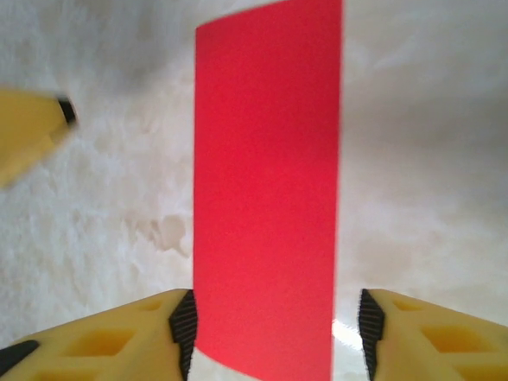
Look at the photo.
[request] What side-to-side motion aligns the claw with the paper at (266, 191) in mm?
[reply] Probably 6 mm left.
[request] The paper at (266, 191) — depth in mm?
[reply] Roughly 182 mm.
